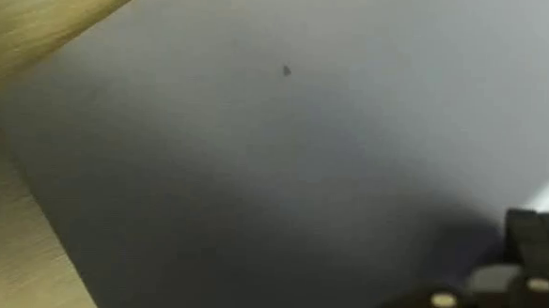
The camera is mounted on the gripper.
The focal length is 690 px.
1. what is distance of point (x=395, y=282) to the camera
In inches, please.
7.3in
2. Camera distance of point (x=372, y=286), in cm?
18.7cm
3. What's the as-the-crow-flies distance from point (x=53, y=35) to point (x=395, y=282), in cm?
30.5cm
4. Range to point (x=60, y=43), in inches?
17.0in
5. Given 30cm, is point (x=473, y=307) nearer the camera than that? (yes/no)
Yes
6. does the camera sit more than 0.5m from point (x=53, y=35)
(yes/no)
No
